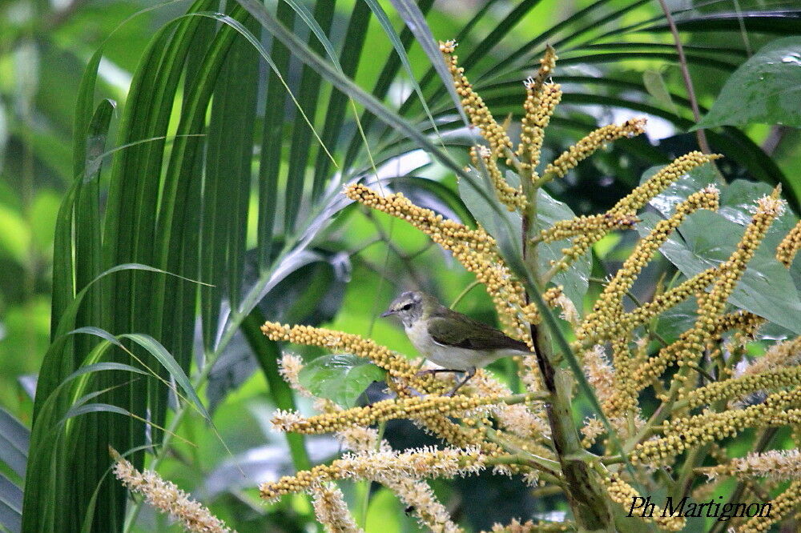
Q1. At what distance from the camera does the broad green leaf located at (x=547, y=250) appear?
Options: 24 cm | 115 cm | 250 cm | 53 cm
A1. 115 cm

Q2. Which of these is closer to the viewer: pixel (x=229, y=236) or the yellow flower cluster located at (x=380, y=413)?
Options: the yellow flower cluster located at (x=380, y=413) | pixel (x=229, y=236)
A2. the yellow flower cluster located at (x=380, y=413)

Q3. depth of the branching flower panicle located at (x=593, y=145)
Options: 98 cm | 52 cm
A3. 98 cm

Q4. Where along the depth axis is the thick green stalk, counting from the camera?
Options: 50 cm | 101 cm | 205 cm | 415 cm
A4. 101 cm

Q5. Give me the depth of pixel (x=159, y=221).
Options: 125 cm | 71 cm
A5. 125 cm

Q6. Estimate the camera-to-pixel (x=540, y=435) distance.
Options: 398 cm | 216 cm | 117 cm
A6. 117 cm

